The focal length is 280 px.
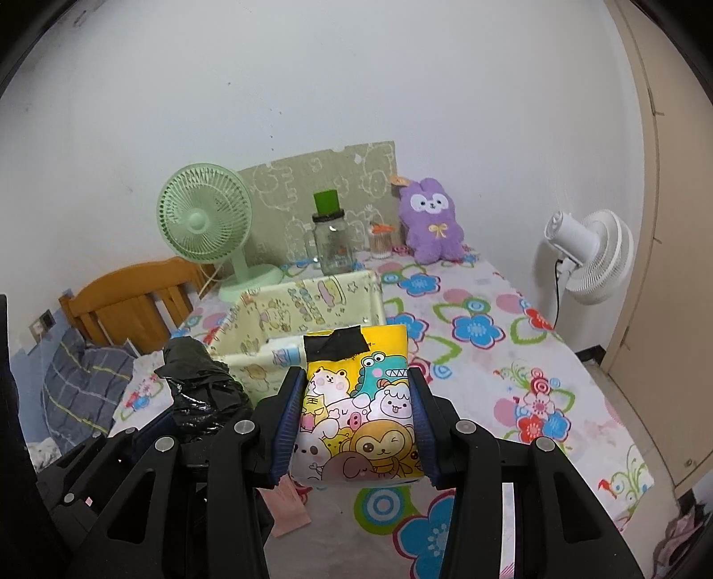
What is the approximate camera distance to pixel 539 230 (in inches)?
27.81

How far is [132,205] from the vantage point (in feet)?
2.02

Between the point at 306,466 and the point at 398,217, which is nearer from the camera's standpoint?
the point at 306,466

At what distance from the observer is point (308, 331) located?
41.1cm

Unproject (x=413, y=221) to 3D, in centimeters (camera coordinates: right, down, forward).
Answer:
(13.4, -19.1, 59.7)

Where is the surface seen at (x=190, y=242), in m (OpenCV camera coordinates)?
(-0.333, -0.128, 0.476)

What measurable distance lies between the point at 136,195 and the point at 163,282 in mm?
300

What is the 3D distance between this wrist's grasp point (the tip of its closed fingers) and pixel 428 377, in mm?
218

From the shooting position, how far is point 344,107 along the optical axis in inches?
21.50

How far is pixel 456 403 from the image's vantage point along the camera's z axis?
0.916 ft

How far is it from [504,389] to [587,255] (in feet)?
1.90

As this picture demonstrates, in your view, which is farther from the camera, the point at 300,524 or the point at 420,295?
the point at 420,295

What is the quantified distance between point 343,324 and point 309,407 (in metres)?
0.30

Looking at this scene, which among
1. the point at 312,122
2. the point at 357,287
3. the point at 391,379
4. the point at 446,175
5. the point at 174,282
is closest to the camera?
the point at 391,379

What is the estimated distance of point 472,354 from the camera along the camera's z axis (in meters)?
0.34

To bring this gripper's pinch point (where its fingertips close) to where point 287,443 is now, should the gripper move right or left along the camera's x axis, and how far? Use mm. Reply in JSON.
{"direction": "left", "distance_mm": 23}

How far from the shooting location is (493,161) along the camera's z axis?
60.9 cm

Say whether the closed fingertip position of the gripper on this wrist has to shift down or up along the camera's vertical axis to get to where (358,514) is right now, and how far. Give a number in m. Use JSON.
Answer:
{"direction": "down", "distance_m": 0.148}

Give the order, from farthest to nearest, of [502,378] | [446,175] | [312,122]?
1. [446,175]
2. [312,122]
3. [502,378]

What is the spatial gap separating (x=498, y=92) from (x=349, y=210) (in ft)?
1.83

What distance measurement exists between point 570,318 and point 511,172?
70.1 cm

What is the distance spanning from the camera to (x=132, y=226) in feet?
2.13

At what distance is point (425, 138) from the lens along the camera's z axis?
58.9 centimetres

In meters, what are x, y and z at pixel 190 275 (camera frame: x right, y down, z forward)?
(-0.488, -0.089, 0.712)

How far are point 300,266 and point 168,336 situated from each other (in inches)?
24.10

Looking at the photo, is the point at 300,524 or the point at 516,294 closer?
the point at 300,524

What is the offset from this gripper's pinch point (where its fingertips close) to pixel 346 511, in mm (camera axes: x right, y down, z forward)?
(-9, 147, 66)
